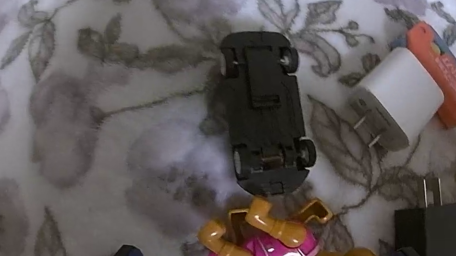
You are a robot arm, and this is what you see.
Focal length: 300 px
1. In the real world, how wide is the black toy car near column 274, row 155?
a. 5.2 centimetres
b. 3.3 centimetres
b. 3.3 centimetres
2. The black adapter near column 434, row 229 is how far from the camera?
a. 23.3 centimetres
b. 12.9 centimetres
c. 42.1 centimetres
b. 12.9 centimetres
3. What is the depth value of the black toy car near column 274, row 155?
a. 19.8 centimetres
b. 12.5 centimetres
b. 12.5 centimetres
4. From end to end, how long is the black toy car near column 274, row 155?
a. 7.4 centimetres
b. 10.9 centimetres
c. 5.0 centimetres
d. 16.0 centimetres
a. 7.4 centimetres
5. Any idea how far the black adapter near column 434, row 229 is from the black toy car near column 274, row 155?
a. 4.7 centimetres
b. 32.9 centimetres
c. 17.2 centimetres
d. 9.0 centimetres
d. 9.0 centimetres
